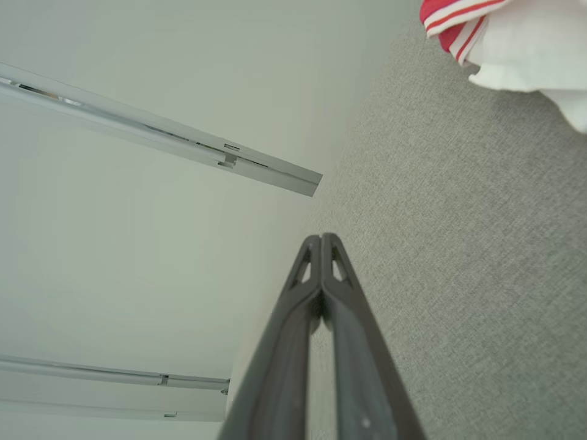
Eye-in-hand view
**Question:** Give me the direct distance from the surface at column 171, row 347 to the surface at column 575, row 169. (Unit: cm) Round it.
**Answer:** about 123 cm

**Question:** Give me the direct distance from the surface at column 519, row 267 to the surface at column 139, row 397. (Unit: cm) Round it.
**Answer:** about 132 cm

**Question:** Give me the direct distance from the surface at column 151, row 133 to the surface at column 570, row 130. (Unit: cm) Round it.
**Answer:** about 70 cm

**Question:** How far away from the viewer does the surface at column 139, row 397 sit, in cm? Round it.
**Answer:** about 110 cm

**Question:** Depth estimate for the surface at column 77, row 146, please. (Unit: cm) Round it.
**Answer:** about 65 cm

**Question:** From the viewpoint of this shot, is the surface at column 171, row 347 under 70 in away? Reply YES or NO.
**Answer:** YES

